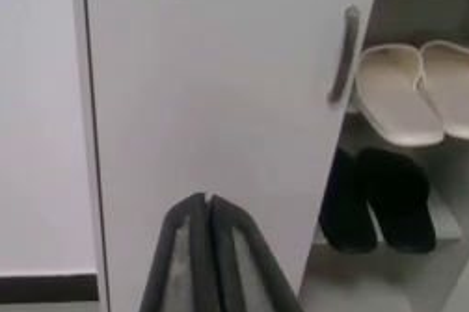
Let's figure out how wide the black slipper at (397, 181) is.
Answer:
0.091 m.
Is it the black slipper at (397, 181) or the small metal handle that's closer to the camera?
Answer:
The small metal handle.
